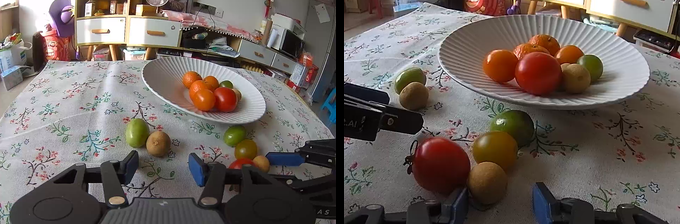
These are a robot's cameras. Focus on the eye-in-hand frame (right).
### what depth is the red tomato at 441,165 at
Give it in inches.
6.0 inches

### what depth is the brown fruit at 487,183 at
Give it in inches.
5.9 inches

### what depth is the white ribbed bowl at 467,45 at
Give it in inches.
10.6 inches

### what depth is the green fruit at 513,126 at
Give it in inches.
7.3 inches

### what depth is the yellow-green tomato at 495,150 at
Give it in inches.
6.6 inches

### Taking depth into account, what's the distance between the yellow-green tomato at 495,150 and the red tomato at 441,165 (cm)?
3.7 centimetres

